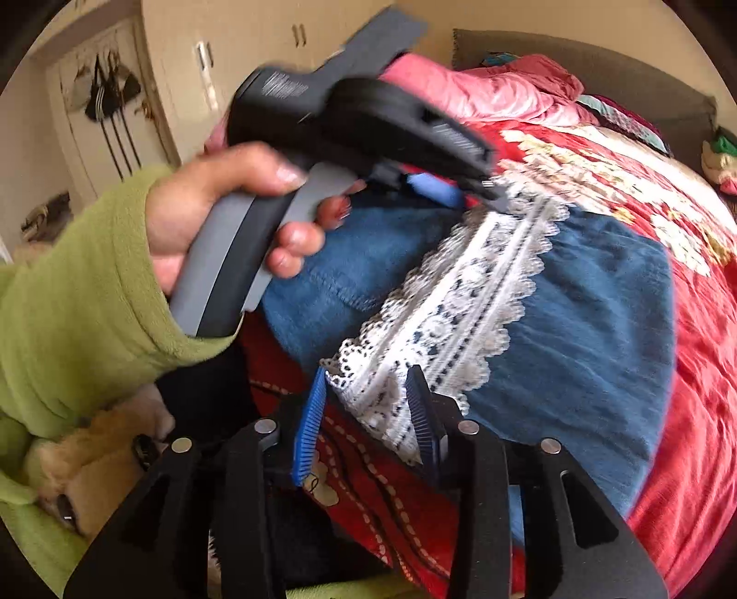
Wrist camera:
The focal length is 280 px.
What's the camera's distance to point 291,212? About 123 millimeters
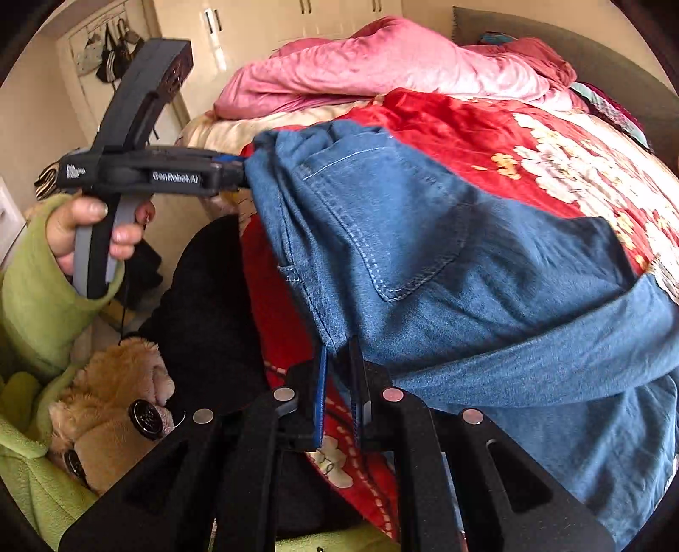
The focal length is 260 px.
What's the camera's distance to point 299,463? About 153 millimeters
